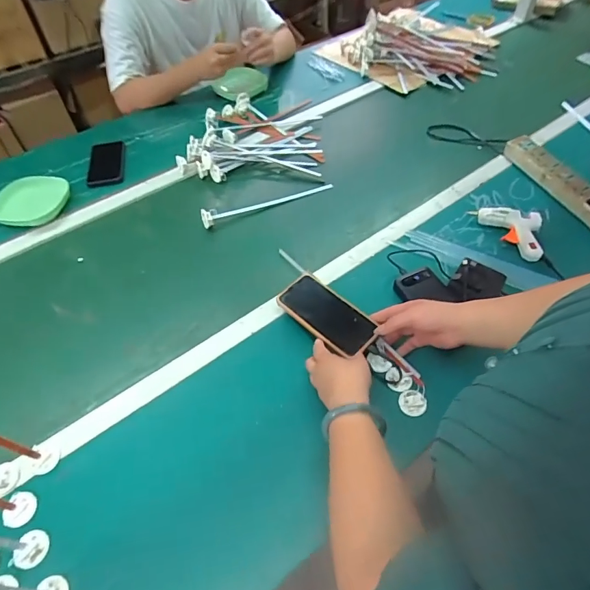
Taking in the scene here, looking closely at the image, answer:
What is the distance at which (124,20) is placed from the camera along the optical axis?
104.3cm

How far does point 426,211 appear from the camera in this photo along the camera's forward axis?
86.0 centimetres

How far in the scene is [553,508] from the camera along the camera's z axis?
0.589 ft

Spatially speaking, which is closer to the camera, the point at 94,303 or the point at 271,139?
the point at 94,303

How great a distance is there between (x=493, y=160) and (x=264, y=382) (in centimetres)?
71.5

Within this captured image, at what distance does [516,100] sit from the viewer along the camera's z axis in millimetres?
1138

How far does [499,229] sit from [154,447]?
0.708 m

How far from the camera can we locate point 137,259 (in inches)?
31.96

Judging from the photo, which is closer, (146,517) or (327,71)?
(146,517)

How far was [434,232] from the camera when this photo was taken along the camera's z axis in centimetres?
81.3

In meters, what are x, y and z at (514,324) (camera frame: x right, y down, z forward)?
(0.266, 0.036, 0.512)

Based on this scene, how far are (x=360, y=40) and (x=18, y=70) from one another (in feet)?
3.913

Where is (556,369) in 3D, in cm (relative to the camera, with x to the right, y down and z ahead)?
(16.0, 4.6, 25.9)

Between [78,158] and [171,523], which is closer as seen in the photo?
[171,523]

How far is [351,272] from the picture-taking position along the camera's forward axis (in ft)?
2.486

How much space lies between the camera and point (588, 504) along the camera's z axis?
17.1 cm

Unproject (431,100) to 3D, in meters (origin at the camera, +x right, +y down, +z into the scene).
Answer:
(0.351, -0.499, 1.086)

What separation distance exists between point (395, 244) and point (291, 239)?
0.216 m

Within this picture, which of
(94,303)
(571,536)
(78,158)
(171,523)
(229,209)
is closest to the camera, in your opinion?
(571,536)

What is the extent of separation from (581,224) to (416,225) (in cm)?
29.2

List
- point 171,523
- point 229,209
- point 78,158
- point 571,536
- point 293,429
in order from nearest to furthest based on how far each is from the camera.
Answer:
point 571,536, point 171,523, point 293,429, point 229,209, point 78,158

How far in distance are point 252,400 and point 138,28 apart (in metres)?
1.006

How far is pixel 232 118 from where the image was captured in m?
1.068
